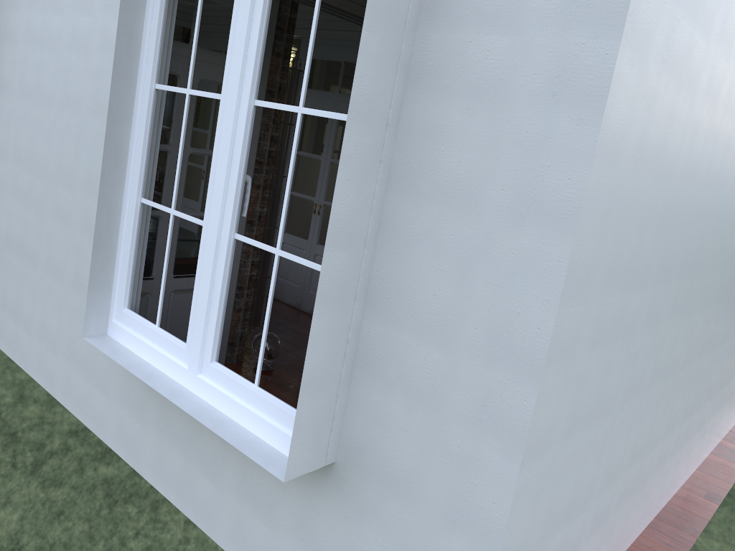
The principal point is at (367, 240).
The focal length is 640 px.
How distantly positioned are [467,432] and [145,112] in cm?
208

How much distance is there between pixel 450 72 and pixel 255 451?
153 cm

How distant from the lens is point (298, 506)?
8.31 feet

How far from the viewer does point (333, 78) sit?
6.34 meters

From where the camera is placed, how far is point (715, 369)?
4153 millimetres

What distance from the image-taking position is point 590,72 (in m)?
1.77

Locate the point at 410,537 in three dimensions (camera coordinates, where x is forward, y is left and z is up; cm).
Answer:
(218, -15, -102)

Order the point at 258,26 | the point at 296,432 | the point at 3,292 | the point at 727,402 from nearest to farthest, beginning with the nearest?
the point at 296,432 < the point at 258,26 < the point at 3,292 < the point at 727,402

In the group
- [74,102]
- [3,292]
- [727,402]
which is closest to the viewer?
[74,102]

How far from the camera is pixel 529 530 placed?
212 cm

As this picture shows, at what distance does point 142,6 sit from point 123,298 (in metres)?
1.41

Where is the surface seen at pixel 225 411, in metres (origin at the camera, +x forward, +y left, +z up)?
(2.61, 0.59, -0.71)

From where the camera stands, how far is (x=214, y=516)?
289 centimetres

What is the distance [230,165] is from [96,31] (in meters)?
1.60

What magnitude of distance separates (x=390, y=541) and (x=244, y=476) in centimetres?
80

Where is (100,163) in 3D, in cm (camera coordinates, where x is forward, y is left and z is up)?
(354, 149, 43)

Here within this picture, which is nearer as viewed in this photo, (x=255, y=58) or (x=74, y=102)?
(x=255, y=58)

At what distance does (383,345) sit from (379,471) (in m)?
0.45

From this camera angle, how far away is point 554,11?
72.2 inches

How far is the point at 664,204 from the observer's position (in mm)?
2381

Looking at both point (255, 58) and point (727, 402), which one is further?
point (727, 402)

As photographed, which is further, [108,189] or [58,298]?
[58,298]

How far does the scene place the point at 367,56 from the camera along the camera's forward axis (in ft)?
6.57
